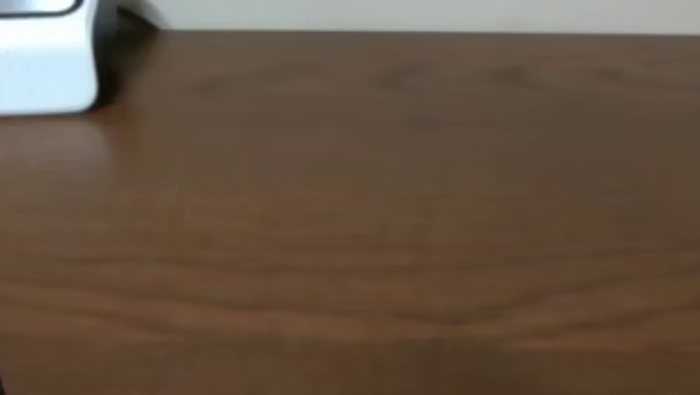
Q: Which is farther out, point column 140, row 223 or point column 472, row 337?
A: point column 140, row 223
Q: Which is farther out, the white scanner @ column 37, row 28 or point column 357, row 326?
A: the white scanner @ column 37, row 28
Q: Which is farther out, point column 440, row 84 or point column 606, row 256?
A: point column 440, row 84
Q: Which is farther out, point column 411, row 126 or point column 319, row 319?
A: point column 411, row 126
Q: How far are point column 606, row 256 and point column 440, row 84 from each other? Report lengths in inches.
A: 8 inches
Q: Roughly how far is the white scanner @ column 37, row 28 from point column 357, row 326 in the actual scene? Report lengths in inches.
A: 11 inches
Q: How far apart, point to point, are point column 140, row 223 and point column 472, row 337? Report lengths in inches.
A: 7 inches
